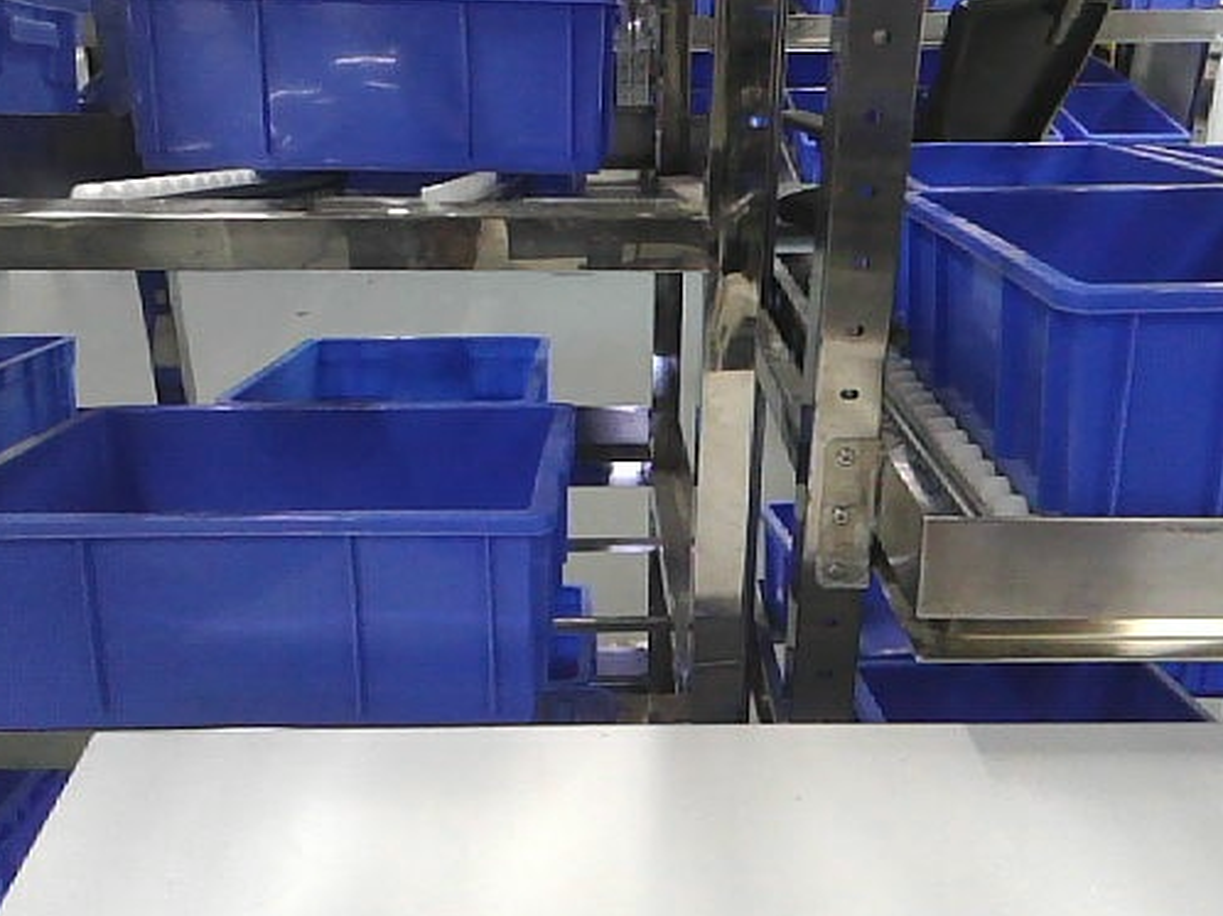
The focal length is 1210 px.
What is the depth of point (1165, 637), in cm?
82.0
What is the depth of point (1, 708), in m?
0.918
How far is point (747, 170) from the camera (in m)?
0.766
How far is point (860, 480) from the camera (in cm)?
88.0
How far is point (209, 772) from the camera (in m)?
0.809
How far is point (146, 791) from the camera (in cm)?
79.1
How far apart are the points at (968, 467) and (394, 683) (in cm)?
47.0
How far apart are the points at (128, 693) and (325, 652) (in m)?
0.160
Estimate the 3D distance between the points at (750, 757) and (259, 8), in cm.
81.6
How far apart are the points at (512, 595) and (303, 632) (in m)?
0.159
